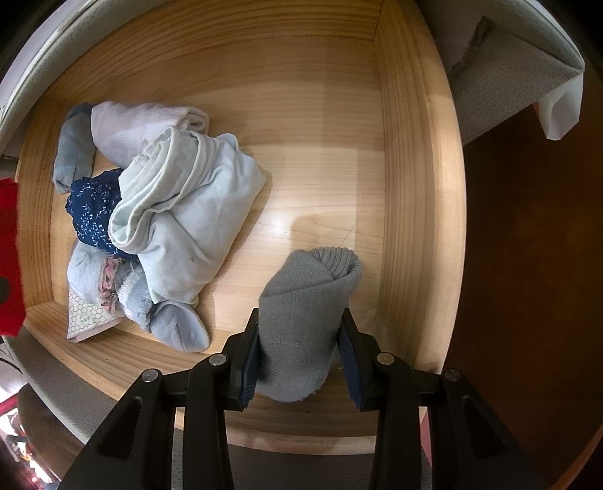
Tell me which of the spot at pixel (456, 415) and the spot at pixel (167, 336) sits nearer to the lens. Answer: spot at pixel (456, 415)
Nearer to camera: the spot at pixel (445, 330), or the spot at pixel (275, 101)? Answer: spot at pixel (445, 330)
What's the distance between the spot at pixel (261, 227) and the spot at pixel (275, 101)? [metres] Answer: 0.090
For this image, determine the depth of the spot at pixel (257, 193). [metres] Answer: 0.140
